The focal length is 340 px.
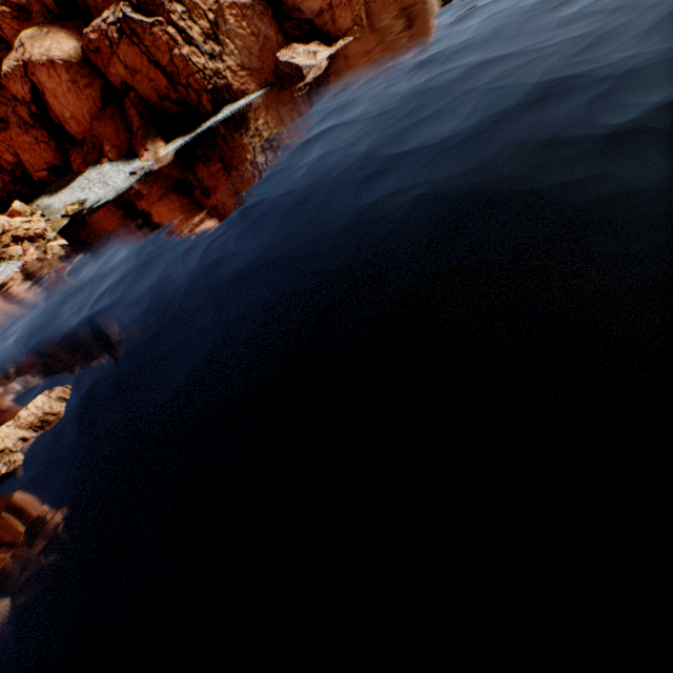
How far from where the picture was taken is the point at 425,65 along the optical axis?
85.3ft

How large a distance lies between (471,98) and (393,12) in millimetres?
40099

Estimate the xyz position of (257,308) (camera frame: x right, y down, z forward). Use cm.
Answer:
(-339, -119, 1438)

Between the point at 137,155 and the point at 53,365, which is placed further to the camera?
the point at 137,155

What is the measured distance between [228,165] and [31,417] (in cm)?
2449

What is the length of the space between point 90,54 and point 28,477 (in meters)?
58.4

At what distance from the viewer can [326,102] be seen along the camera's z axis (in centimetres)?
3045

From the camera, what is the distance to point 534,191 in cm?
1215

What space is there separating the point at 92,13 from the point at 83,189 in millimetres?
27180

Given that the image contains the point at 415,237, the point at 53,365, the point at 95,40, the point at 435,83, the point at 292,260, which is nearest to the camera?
the point at 415,237

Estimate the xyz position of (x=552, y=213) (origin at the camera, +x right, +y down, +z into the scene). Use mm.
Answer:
(7134, -4045, 11109)

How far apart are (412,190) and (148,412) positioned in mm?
14558

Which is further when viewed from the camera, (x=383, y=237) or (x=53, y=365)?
(x=53, y=365)

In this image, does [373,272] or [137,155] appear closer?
[373,272]

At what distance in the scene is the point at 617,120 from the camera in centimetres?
1285

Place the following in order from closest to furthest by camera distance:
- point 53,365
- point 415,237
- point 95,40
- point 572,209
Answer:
point 572,209, point 415,237, point 53,365, point 95,40

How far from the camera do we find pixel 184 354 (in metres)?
14.4

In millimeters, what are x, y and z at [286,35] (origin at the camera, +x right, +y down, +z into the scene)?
(-6870, -41436, 46281)

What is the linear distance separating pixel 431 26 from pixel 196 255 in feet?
110

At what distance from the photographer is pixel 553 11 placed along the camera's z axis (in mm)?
22781

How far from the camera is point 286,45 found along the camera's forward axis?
46.5 meters

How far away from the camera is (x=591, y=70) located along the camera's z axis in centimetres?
1587

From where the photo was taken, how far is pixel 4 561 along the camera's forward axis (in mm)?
10977
